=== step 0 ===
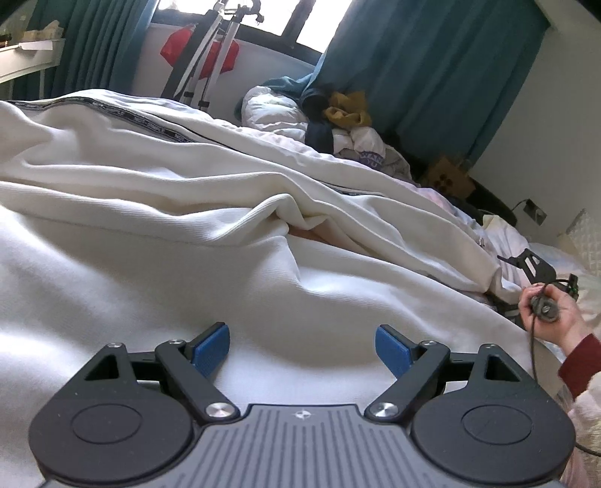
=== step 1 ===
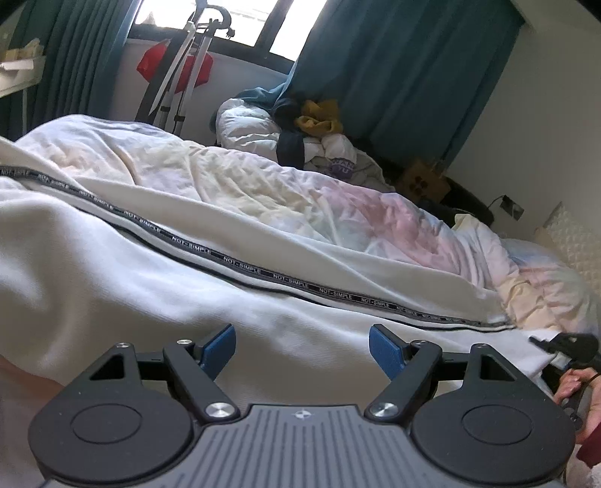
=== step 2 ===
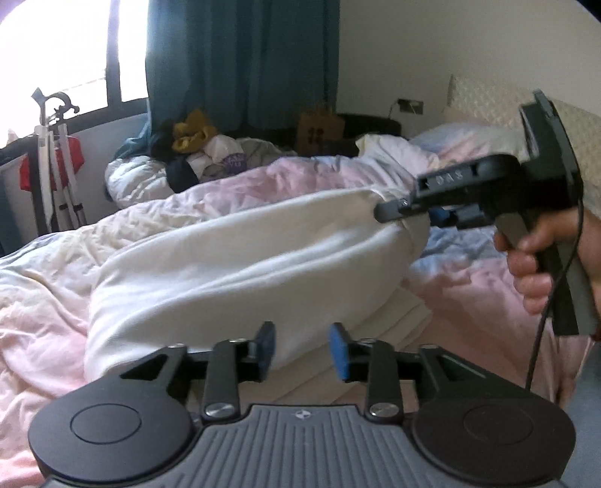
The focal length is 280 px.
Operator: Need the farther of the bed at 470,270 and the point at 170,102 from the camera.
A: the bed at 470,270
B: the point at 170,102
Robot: B
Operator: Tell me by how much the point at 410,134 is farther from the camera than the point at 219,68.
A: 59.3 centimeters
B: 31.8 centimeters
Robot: B
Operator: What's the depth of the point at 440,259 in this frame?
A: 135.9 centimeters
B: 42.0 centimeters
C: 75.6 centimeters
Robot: B
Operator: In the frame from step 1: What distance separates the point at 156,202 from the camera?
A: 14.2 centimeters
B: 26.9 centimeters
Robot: B
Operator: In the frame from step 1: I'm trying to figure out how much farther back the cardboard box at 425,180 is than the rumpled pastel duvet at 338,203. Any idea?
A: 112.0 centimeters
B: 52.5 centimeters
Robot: A
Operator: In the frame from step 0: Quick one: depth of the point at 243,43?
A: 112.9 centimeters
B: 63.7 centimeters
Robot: A
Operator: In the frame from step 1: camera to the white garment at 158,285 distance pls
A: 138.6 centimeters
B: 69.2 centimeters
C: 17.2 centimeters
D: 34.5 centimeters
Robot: C
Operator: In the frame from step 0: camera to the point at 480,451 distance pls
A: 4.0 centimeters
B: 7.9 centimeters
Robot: A
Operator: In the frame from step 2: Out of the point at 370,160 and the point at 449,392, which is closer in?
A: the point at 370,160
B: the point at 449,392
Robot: B
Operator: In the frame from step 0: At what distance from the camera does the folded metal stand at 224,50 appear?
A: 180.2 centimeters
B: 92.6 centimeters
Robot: B
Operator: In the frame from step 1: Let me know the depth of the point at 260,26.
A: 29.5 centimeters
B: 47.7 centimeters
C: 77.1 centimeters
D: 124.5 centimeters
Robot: D
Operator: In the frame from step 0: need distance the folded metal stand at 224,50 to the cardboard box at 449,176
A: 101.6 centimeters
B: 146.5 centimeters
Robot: B
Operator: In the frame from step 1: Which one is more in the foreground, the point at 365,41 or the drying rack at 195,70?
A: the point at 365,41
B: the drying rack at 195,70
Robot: B
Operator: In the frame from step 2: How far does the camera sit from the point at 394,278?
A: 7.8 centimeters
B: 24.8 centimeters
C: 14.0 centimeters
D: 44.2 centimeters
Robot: B
